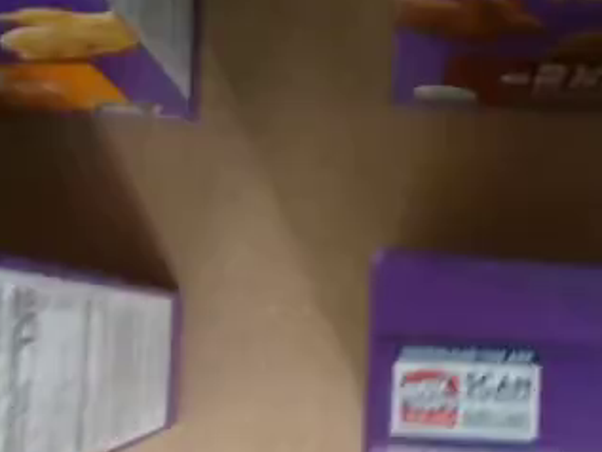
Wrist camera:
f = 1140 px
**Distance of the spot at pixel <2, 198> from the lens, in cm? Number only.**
40.6

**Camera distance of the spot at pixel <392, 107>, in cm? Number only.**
40.3

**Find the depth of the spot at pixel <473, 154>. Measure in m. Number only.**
0.399

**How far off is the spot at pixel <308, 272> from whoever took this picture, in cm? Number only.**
39.9

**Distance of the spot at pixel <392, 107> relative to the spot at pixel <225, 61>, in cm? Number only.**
6.1

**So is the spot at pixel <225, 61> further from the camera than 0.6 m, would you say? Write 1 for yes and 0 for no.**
0

